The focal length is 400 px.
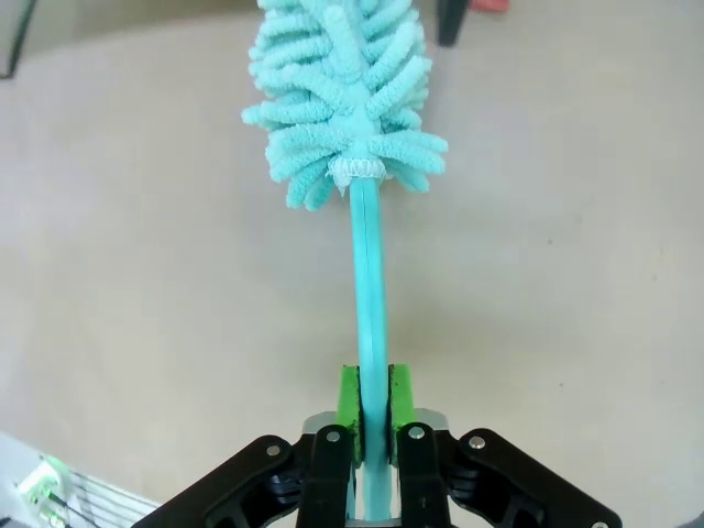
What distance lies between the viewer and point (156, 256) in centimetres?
26.0

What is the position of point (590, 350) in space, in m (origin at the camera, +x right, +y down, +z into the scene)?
(0.172, 0.055, 0.244)

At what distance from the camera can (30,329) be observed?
28.4 centimetres

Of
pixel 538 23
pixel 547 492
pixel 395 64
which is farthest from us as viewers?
pixel 538 23

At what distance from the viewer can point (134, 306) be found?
268mm

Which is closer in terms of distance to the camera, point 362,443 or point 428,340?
point 362,443

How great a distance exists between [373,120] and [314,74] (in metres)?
0.024

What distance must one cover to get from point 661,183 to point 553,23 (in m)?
0.138

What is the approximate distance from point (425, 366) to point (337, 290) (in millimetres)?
77

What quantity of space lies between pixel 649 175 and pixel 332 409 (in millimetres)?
285

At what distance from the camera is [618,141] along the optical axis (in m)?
0.220

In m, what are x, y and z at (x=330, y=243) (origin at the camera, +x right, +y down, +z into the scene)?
(-0.012, -0.019, 0.248)

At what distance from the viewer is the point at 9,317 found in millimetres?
285

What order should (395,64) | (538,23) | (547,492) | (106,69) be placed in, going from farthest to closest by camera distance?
(106,69), (538,23), (395,64), (547,492)

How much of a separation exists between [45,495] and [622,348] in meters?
0.789

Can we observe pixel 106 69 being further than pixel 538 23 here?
Yes

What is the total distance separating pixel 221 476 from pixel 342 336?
171 millimetres

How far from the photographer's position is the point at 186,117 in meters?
0.243

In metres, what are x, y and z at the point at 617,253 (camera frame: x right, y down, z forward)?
(0.187, -0.014, 0.232)

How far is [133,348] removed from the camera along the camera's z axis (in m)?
0.274

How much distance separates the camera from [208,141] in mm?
244

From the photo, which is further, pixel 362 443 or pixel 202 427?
pixel 202 427

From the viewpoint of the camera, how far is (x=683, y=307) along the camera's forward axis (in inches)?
9.11
